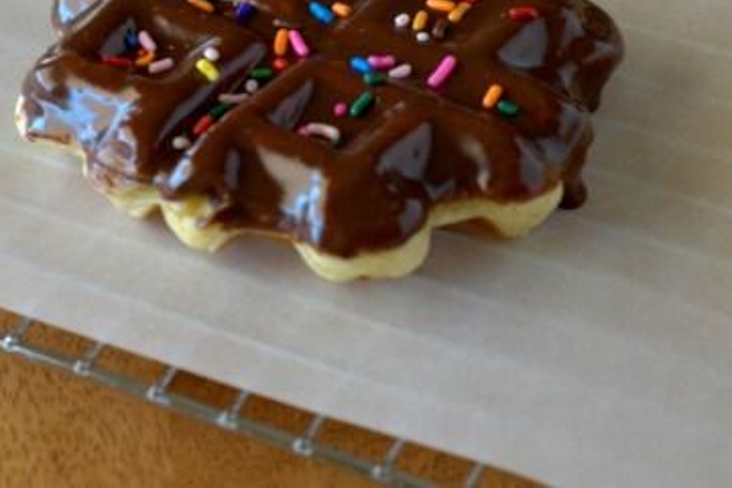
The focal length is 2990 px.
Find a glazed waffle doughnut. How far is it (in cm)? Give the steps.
Location: (322, 82)
Edges: (37, 66), (598, 98)
Span in the image = √((598 − 37)² + (98 − 66)²) = 562 px
Physical span ≈ 10.5 cm
Depth = focal length × physical span ÷ span in the image = 2990 × 10.5 ÷ 562 = 55.9 cm
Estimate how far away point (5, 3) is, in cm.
60.0
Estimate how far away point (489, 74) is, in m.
0.556
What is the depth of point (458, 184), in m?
0.544
